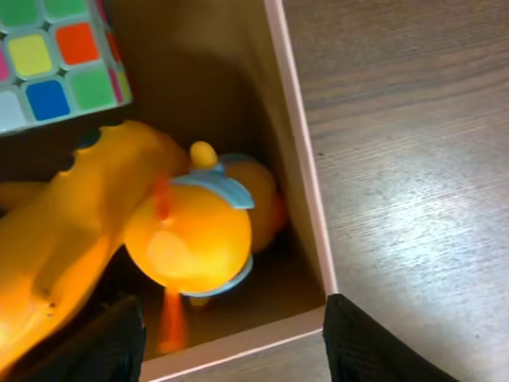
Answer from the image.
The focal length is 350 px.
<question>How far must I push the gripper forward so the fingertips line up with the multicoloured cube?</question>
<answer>0.08 m</answer>
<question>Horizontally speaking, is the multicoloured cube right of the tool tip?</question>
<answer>No</answer>
